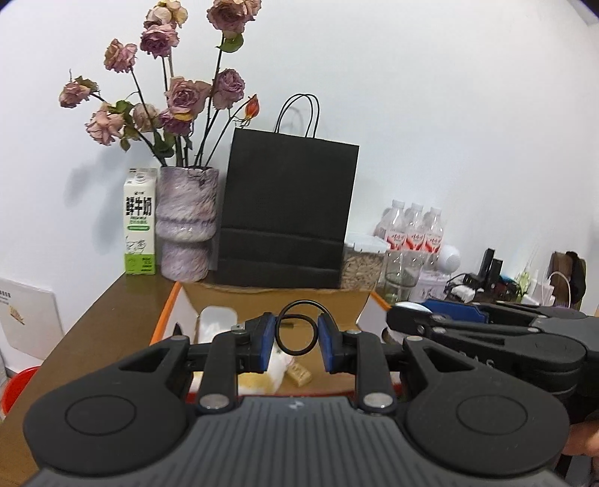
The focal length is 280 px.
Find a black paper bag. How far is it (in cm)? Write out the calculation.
Pixel: (290, 186)
Opposite edges: (223, 205), (347, 220)
Apparent size = sqrt((347 - 223)^2 + (220 - 205)^2) = 125 px
Real size: about 24.9 cm
Distance from the camera = focal length * real size / apparent size = 280 * 24.9 / 125 = 55.8 cm
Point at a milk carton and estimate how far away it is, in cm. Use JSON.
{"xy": [140, 185], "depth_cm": 50.8}
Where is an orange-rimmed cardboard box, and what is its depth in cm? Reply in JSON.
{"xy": [352, 308], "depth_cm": 48.6}
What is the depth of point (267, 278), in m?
0.582
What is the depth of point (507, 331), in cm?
11.3
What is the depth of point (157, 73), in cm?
51.6
